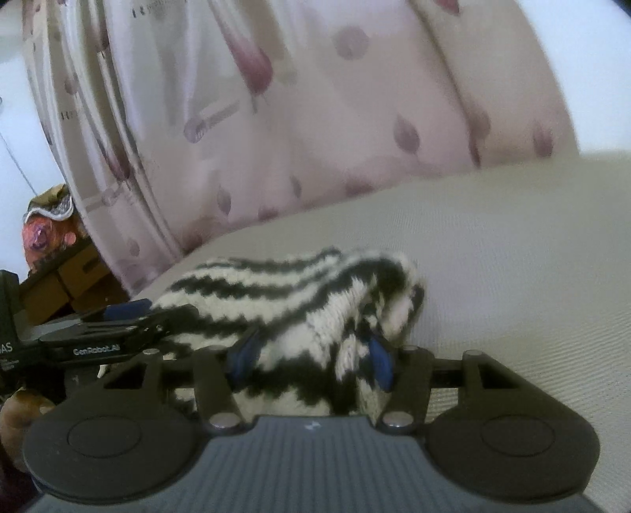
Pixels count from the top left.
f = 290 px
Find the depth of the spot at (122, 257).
~94.1 cm
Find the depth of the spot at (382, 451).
~4.7 cm
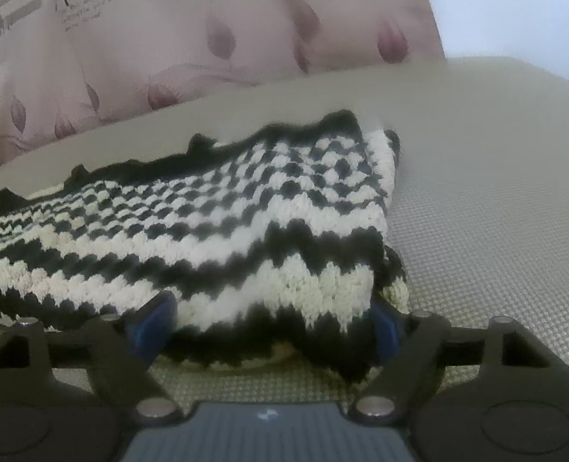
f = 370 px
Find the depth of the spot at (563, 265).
~16.5 cm
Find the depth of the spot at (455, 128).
~33.0 cm
